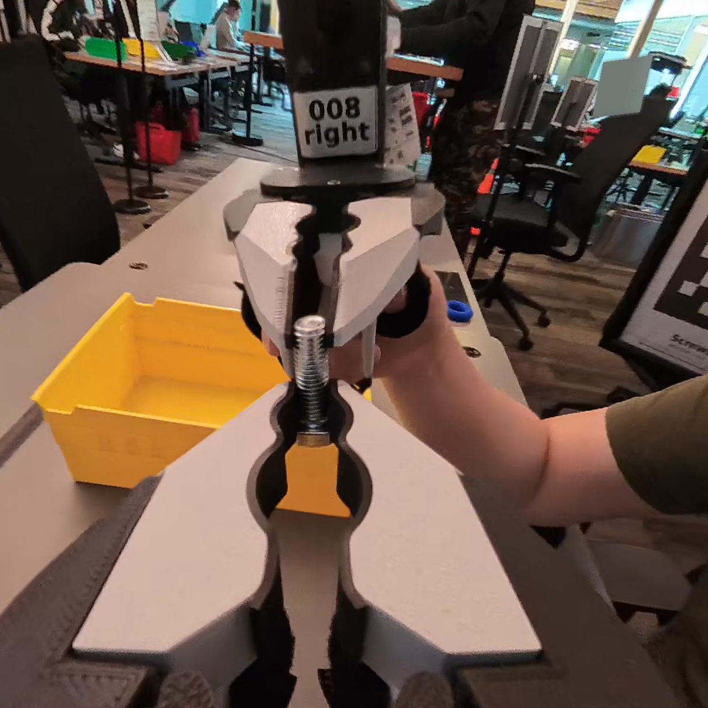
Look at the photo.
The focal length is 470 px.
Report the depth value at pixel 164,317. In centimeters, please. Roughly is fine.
54
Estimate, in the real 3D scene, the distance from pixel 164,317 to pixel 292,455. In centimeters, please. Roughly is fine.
26
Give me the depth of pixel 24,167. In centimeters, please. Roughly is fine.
92
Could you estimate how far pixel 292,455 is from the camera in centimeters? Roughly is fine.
39
